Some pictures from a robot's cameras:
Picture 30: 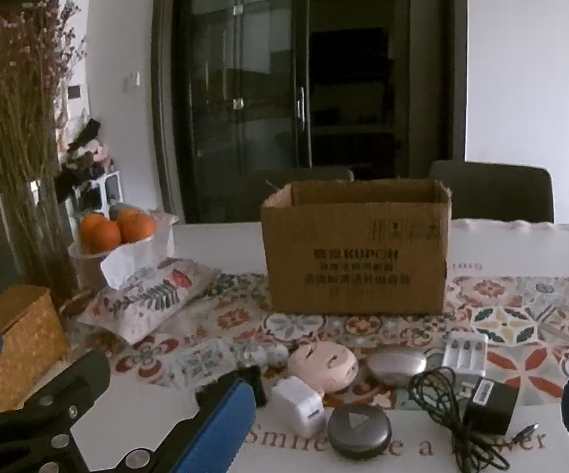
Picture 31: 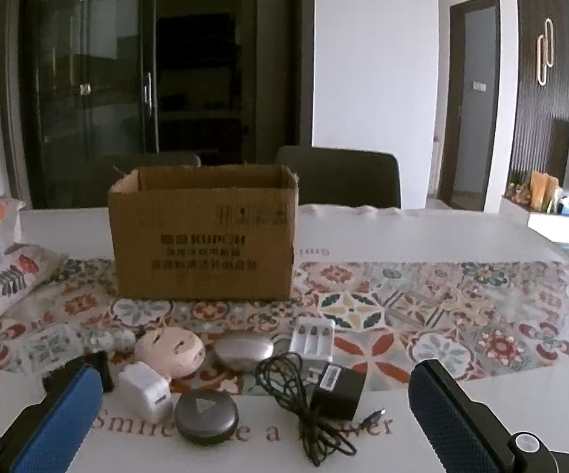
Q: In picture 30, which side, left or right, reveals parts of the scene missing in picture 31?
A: left
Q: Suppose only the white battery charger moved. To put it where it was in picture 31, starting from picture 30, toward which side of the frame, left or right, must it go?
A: left
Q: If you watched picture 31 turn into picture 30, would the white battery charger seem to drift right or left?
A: right
